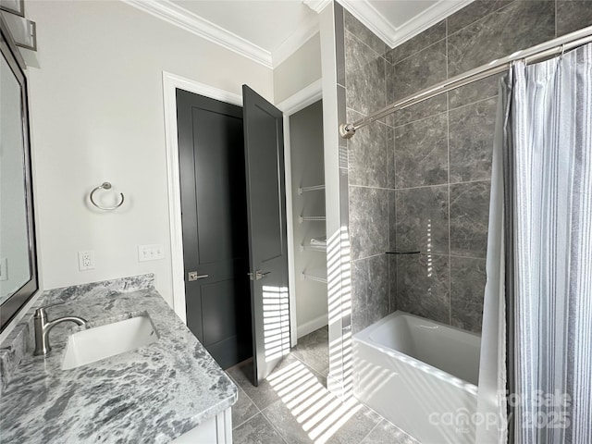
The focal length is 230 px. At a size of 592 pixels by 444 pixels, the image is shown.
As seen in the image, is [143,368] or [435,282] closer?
[143,368]

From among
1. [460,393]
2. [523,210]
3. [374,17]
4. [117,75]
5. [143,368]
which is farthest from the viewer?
[374,17]

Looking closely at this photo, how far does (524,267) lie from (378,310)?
115 centimetres

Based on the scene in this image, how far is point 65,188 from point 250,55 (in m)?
1.73

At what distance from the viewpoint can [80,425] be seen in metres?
0.49

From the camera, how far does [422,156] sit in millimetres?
1847

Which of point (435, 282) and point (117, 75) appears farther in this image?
point (435, 282)

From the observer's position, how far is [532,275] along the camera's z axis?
2.81 ft

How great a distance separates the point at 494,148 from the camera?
95cm

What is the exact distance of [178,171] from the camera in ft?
5.41

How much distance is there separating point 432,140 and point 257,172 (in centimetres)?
140

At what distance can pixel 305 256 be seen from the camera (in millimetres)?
2473

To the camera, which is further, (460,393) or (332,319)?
(332,319)

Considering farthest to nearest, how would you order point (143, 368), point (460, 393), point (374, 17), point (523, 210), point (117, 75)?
point (374, 17) → point (117, 75) → point (460, 393) → point (523, 210) → point (143, 368)

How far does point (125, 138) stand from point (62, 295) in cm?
98

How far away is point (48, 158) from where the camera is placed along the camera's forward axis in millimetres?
1225

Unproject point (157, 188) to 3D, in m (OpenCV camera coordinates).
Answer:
(-0.96, -0.23, 1.57)

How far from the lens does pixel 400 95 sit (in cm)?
197

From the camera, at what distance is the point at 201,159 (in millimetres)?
1772

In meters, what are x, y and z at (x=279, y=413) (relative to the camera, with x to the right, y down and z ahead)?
(-0.11, 1.25, 1.49)

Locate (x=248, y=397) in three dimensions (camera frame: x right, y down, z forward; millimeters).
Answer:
(-341, 1255, 1623)

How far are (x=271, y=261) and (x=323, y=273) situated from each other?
1.93ft

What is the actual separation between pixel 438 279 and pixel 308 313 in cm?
137
